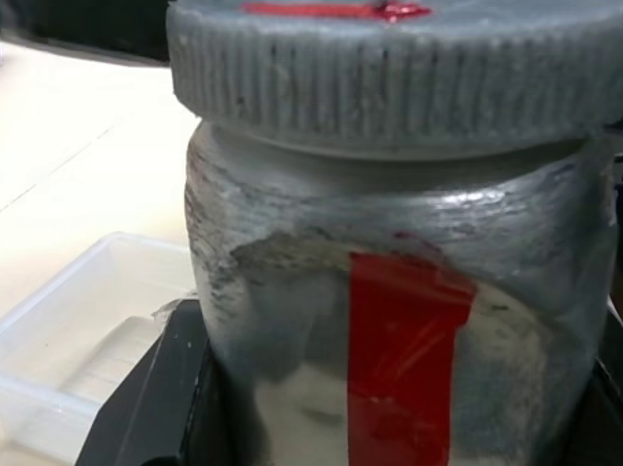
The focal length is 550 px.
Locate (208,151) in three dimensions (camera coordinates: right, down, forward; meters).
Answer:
(-0.011, -0.009, 0.060)

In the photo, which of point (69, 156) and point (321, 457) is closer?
point (321, 457)

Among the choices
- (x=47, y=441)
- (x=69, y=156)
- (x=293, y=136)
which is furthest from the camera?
(x=69, y=156)

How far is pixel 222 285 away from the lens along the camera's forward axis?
2.41 inches

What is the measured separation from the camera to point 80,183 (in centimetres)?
42.0

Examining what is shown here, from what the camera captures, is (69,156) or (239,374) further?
(69,156)

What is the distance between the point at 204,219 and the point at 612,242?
0.05m

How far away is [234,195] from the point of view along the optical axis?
5.7 centimetres

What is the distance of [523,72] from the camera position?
0.160ft

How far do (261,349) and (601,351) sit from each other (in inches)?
1.66

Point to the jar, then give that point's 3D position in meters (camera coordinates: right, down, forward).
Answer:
[402,373], at (0.010, 0.015, 0.057)

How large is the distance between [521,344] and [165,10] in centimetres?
5.3

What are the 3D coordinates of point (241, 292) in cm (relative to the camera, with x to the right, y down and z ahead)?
(-0.8, 0.7, 6.0)

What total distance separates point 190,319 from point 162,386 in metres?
0.01

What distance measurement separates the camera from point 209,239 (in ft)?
0.20

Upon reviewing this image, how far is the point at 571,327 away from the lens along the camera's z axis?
5.8 centimetres

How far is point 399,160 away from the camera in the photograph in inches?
2.03

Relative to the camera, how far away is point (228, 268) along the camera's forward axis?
6.0 centimetres

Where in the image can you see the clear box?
(79,347)
